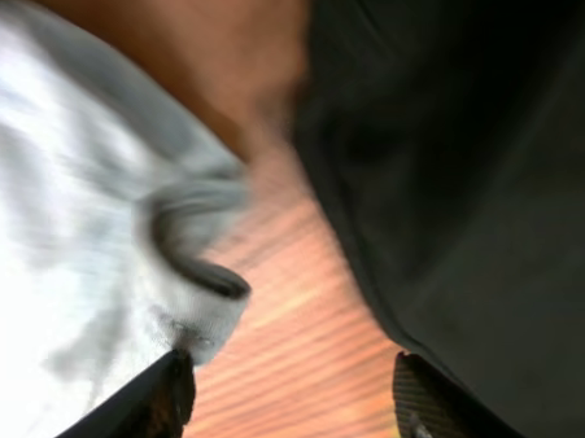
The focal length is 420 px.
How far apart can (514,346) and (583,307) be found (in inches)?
1.21

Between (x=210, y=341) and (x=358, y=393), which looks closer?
(x=210, y=341)

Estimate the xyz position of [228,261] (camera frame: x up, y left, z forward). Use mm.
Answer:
(-15, 23, 150)

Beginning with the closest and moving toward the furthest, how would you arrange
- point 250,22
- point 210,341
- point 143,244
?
point 250,22
point 143,244
point 210,341

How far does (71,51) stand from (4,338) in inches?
5.13

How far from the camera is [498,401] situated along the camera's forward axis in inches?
7.79

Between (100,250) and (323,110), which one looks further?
(100,250)

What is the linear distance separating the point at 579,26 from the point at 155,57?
0.100 meters

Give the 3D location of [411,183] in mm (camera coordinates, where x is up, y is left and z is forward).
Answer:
(10, -34, 121)

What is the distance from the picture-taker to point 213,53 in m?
0.108

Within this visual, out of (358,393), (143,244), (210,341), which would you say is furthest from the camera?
(358,393)

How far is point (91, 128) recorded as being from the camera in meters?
0.116

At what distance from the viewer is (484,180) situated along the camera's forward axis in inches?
4.50

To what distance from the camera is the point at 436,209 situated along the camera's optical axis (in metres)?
0.122

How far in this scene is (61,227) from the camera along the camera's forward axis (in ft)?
0.450

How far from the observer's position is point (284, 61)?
109mm

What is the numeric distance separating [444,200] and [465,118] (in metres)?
0.024

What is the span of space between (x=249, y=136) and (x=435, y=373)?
7.9 cm

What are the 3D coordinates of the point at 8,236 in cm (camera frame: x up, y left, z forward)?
(-0.6, 9.5, 14.0)

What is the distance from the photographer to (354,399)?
0.661ft

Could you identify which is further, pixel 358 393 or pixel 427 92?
pixel 358 393

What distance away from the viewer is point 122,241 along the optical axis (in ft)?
0.458

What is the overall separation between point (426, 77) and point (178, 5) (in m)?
0.063
